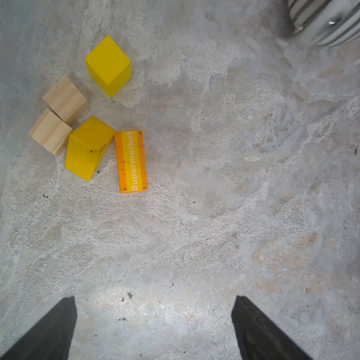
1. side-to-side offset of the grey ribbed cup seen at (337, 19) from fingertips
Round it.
right 0.16m
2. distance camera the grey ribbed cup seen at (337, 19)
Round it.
0.17m
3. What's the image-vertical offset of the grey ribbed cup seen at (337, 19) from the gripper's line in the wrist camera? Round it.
up 0.13m
